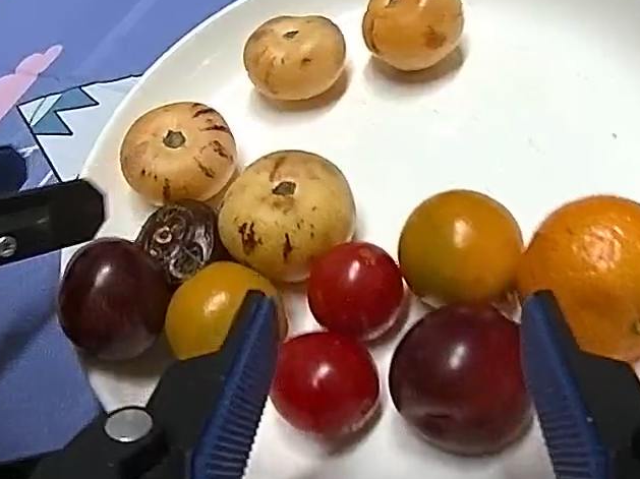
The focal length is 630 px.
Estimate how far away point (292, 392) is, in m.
0.16
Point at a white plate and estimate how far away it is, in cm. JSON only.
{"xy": [585, 85], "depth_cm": 25.0}
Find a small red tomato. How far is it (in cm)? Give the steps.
Location: (353, 288)
Edges: (310, 274), (402, 303)
Size in pixels = √((402 − 310)² + (303 − 274)²) = 96 px
True size ≈ 2.9 cm
Distance = focal length × true size / size in pixels = 630 × 2.9 / 96 = 19.0 cm
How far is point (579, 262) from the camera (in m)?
0.15
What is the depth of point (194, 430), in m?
0.08
